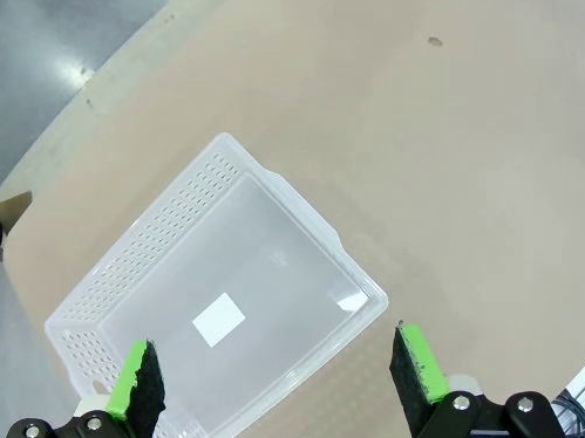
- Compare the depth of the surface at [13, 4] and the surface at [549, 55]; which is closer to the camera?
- The surface at [549, 55].
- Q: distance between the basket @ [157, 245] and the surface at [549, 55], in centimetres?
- 48.3 centimetres.
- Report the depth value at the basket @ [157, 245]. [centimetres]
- 43.3 centimetres.
